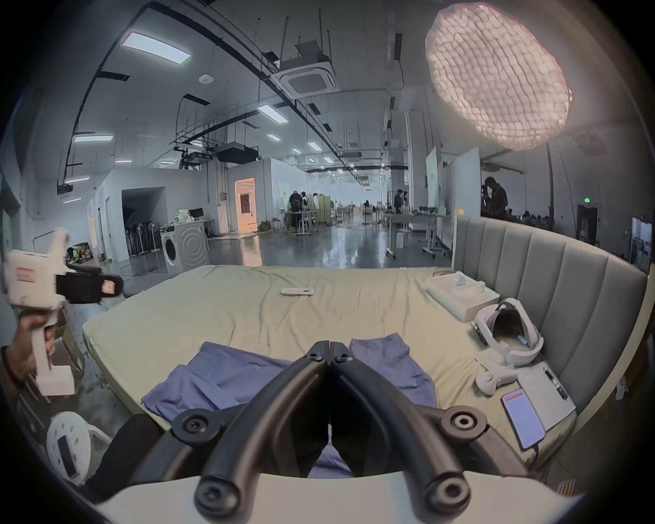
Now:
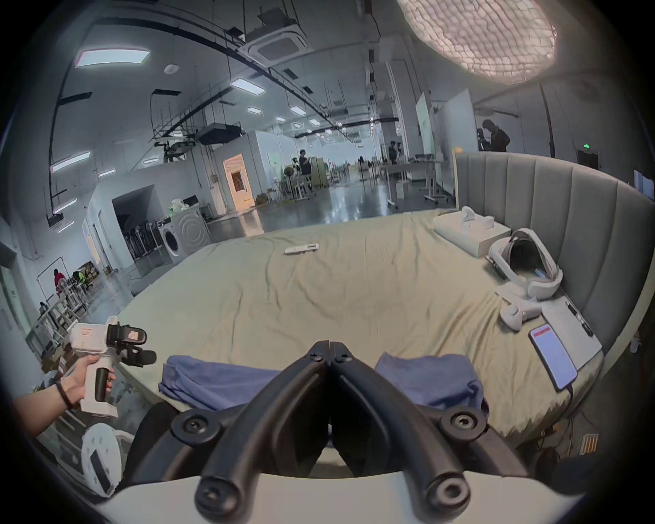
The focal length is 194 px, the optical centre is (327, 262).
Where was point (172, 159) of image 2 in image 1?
[187, 167]
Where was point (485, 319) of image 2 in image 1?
[460, 383]
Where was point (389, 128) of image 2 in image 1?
[397, 176]
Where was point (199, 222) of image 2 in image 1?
[200, 238]
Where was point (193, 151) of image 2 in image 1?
[209, 165]
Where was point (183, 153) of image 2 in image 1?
[198, 163]
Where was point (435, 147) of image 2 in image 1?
[439, 201]
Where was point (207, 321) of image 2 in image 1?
[197, 346]
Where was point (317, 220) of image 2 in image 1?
[315, 258]
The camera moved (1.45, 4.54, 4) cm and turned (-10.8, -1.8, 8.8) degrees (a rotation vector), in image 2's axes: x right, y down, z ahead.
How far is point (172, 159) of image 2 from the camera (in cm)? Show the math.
Same point in image 1: (187, 167)
Lens distortion: too large to triangulate
Estimated depth ≈ 523.3 cm
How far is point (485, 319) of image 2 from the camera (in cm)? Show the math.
Same point in image 1: (460, 383)
Lens distortion: too large to triangulate
Estimated depth ≈ 33.1 cm
